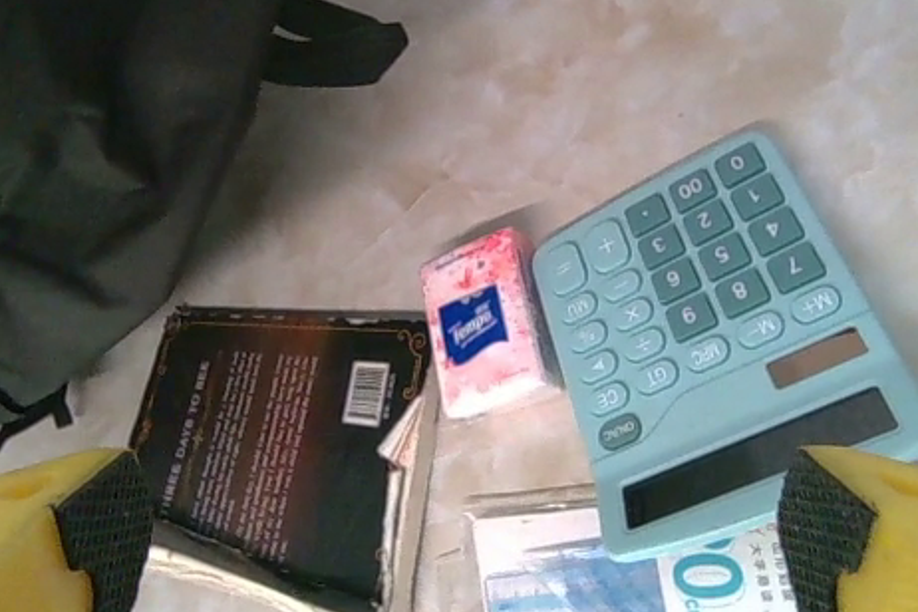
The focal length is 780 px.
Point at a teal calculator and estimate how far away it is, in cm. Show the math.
Location: (720, 336)
Opposite edges: (572, 405), (856, 282)
Span in pixels = √((856 - 572)² + (405 - 282)²) = 309 px
True span ≈ 11.8 cm
Distance from the camera = focal length · true span / span in pixels = 780 · 11.8 / 309 = 29.8 cm
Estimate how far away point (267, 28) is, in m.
0.310
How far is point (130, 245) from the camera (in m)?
0.295
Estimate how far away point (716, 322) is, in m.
0.298
